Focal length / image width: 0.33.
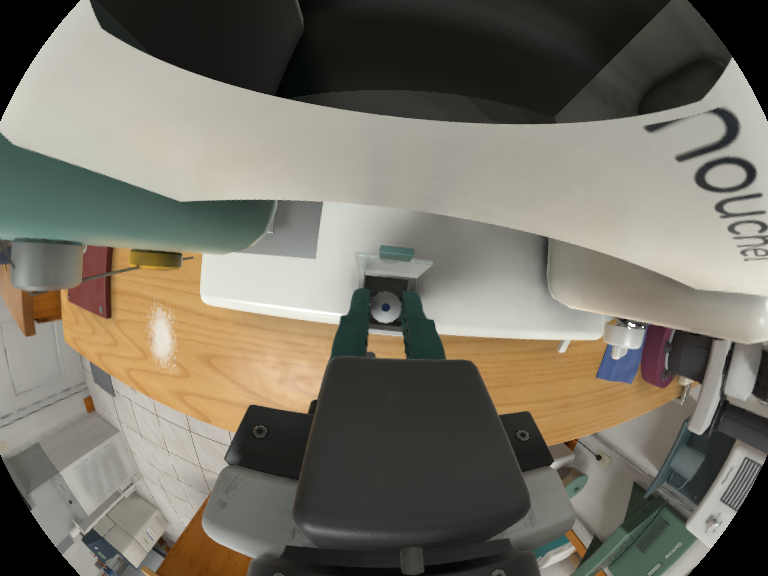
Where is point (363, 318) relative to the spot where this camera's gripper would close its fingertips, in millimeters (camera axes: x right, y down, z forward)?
(-12, 7, -40)

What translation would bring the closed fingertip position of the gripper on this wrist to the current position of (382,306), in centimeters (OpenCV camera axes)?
(-0.2, 0.3, -0.4)

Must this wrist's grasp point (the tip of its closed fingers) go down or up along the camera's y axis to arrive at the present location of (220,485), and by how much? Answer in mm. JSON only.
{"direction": "down", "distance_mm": 33}

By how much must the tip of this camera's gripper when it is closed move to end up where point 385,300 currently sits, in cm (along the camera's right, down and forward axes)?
(0.0, -0.1, -0.6)

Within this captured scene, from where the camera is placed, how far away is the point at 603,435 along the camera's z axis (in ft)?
2.771

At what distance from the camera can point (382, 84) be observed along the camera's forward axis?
0.209 feet

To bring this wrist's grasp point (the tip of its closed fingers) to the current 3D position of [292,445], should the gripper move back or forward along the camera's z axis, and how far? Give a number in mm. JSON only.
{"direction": "back", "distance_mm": 120}

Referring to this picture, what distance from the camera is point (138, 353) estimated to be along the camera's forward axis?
251 millimetres

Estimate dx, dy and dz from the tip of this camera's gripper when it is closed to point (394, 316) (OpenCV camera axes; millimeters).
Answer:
(6, 10, -5)

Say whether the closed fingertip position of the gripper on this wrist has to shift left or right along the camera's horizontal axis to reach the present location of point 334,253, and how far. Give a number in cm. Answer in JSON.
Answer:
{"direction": "left", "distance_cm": 3.8}

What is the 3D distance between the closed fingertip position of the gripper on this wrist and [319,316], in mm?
56

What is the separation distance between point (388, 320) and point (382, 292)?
0.019m

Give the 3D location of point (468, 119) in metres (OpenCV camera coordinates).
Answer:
(0.027, -0.054, 0.065)

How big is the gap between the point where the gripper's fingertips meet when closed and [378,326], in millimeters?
24

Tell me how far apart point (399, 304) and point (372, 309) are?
0.058ft

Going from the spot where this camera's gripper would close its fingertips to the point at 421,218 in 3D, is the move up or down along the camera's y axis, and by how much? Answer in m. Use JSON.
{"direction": "up", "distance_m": 0.062}

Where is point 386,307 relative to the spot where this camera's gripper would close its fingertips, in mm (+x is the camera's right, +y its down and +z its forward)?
(0, 4, -4)

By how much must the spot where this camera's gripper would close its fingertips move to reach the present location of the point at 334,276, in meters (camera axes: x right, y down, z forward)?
(-0.038, -0.017, 0.017)

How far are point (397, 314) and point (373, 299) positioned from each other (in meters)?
0.018

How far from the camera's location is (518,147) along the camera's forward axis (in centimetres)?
1.6
